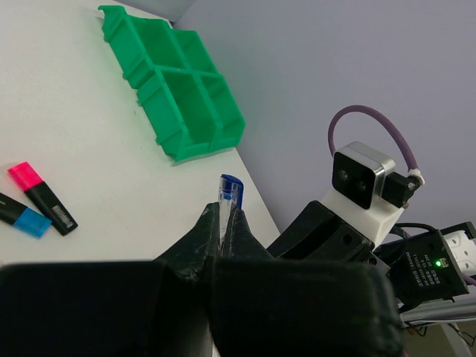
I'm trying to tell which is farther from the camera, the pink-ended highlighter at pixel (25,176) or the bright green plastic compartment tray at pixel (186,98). the bright green plastic compartment tray
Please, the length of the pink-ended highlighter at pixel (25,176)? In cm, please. around 10.2 centimetres
